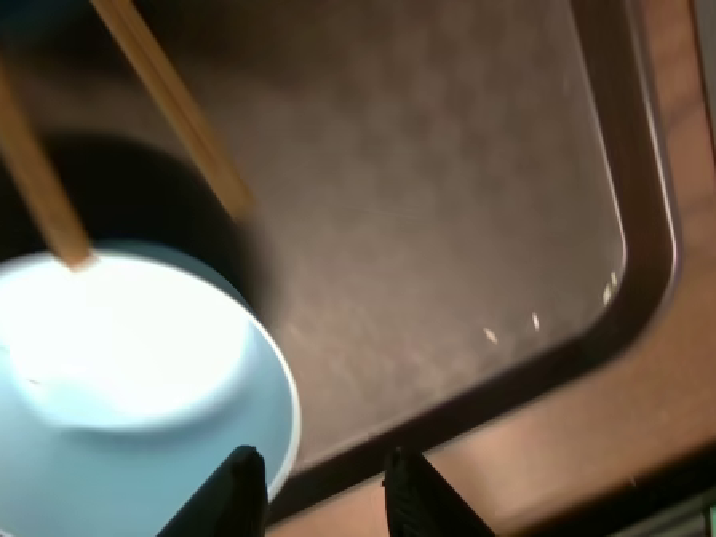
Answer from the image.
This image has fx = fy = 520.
Distance and direction, both horizontal and vertical, from the gripper's aim to the light-blue cup at 66,472 (centimetres)? Just the number. Use signs: + is right and down.
Answer:
[-9.9, 8.1]
Tell me whether the jaws would still fall short of the light-blue cup at 66,472 once pushed 3 centimeters along their axis. Answer yes or no.
Answer:
Yes
